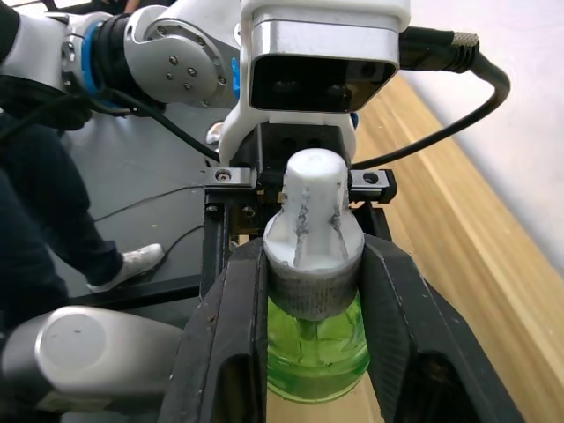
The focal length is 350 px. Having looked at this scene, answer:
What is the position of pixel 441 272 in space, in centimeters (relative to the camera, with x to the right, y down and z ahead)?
(14.3, 5.6, 30.9)

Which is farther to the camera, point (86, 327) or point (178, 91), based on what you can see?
point (86, 327)

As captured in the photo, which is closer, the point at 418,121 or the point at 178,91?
the point at 178,91

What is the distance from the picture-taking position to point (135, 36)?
0.650 ft

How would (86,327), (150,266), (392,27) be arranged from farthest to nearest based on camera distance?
(150,266)
(86,327)
(392,27)

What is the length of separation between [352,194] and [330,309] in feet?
0.210

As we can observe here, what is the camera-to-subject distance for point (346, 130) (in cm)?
15.2

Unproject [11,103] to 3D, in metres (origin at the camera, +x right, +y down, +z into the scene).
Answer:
(-0.189, -0.075, 0.234)

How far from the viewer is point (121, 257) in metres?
1.099

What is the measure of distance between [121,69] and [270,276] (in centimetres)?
19.6

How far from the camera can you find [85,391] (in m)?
0.298

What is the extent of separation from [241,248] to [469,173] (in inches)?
15.24

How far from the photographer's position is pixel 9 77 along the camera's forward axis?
219 mm

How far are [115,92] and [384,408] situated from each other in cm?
23.8

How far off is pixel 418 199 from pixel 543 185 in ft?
0.385

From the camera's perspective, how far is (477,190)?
0.375 m

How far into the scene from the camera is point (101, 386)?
0.308m

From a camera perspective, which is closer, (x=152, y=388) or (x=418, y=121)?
(x=152, y=388)

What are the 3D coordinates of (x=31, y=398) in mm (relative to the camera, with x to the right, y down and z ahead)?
(-213, 159, 286)

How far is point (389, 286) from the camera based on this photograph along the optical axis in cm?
7.0

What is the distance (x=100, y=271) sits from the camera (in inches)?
40.78

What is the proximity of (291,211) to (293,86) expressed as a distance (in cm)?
4.9

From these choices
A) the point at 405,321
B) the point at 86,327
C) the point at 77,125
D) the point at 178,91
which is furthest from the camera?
the point at 86,327
